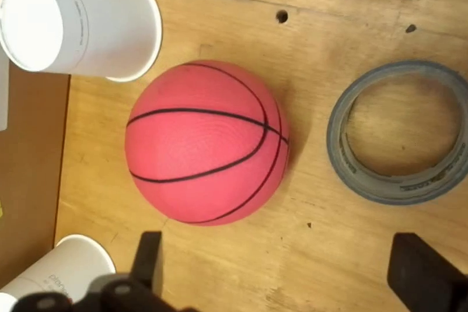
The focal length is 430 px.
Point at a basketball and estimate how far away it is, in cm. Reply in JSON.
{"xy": [207, 129], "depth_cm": 25.3}
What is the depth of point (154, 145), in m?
0.26
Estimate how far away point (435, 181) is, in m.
0.30
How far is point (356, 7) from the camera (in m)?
0.30
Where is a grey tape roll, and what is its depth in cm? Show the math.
Location: (409, 189)
Endpoints: (405, 61), (405, 204)
Apparent size = 204 - 61 = 143 px
True size ~ 10.0 cm
Depth = focal length * true size / apparent size = 430 * 10.0 / 143 = 30.1 cm
